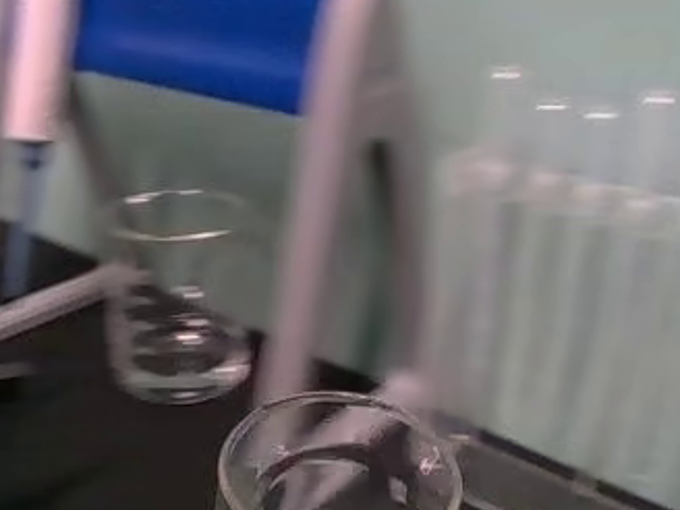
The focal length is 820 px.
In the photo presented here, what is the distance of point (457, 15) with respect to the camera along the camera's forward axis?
0.442 metres

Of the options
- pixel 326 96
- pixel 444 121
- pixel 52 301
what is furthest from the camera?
pixel 52 301

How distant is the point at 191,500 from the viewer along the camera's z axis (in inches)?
17.13

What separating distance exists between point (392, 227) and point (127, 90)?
0.289 meters

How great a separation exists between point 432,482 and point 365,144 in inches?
10.00

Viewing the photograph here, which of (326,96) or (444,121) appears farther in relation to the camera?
(444,121)

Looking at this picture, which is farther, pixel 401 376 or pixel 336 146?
pixel 401 376

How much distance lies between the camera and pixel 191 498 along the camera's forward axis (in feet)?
1.433

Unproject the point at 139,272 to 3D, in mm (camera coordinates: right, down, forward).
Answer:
(-119, 10, 479)

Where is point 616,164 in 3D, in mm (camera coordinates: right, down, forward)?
(121, -40, 363)

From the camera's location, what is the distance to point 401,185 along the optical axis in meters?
0.433

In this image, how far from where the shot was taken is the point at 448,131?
1.538ft

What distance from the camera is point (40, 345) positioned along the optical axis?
0.572 metres

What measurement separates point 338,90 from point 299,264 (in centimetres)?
8.4

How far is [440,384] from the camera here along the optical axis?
1.465 ft

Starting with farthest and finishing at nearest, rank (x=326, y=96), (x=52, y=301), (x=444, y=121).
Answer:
(x=52, y=301) → (x=444, y=121) → (x=326, y=96)

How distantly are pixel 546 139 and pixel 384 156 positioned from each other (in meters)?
0.082

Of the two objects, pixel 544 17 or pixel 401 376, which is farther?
pixel 401 376

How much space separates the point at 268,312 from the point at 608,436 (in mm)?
257

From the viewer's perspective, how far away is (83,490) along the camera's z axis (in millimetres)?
437

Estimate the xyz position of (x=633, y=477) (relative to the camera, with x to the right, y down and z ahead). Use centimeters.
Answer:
(16.1, 12.2, 45.7)

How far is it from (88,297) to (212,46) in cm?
28.6

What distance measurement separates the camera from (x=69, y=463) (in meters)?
0.458
